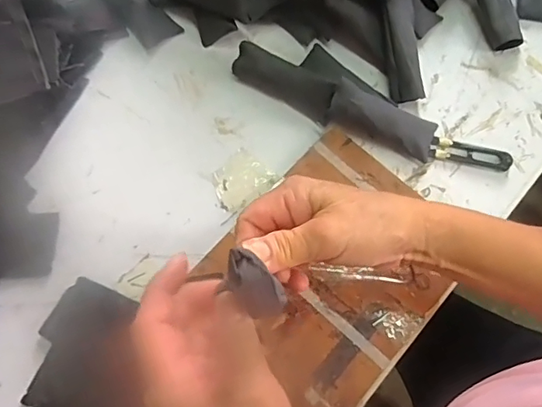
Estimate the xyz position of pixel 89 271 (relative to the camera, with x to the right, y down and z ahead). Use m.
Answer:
(-0.155, 0.059, 0.474)

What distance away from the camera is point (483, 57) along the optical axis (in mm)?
502

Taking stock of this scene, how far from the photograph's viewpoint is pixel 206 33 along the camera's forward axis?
527 millimetres

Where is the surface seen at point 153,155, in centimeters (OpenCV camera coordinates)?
(-10.8, -4.6, 50.4)

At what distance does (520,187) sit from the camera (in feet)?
1.512

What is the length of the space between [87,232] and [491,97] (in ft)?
1.335

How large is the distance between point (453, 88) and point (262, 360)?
1.176 ft

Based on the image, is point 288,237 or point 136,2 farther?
point 136,2

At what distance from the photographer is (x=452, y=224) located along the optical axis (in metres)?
0.294

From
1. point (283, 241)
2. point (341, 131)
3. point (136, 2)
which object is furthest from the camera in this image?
point (136, 2)

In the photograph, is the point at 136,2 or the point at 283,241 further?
the point at 136,2

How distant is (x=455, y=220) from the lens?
296 millimetres

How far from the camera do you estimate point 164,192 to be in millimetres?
492

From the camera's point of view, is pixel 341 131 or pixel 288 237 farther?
pixel 341 131

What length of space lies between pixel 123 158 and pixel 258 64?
0.156 meters

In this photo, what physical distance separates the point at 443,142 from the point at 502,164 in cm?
5.9

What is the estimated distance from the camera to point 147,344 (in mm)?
250

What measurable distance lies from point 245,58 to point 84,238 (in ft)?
0.727

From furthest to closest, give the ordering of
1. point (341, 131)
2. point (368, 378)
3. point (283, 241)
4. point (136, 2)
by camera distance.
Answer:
point (136, 2) > point (341, 131) > point (368, 378) > point (283, 241)

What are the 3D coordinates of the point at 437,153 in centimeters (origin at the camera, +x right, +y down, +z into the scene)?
(16.1, -4.8, 46.9)

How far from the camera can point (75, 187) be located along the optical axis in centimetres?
49.9

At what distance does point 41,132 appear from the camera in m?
0.503

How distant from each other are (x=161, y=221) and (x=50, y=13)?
0.216 metres
